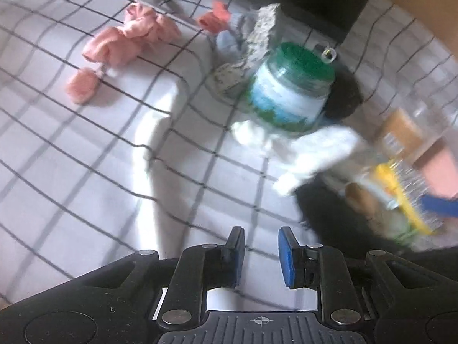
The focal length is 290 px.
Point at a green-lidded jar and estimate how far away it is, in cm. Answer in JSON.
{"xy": [290, 86], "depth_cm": 26.1}
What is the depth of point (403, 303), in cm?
6.0
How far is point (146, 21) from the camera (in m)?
0.211
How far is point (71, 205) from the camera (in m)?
0.163
